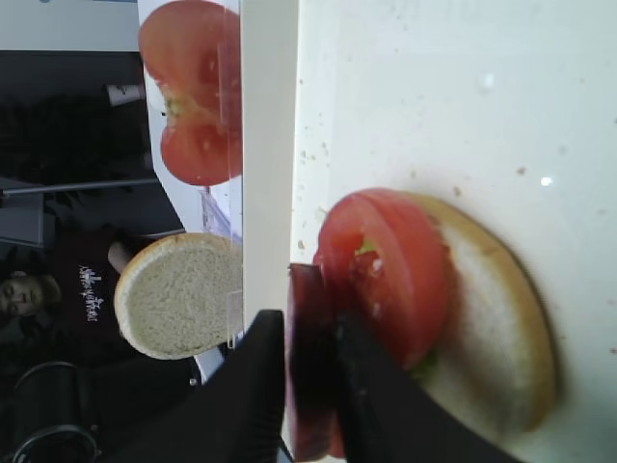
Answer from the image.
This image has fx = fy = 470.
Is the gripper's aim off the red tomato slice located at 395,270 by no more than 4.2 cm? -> Yes.
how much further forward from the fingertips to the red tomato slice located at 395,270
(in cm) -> 0.7
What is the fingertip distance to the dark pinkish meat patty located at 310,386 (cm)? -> 1.4
